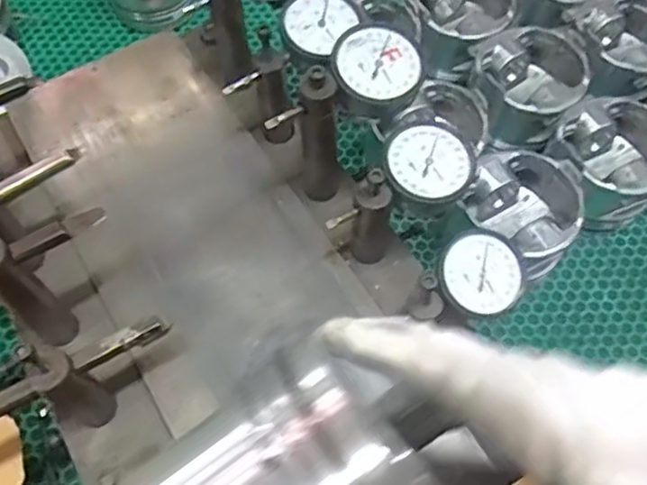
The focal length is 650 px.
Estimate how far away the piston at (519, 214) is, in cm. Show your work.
Opposite edges: (480, 156), (569, 246)
Real size: about 10.8 cm
Size in pixels = sqrt((569 - 480)^2 + (246 - 156)^2) = 127 px
Distance from the camera = focal length * real size / size in pixels = 650 * 10.8 / 127 = 55.3 cm
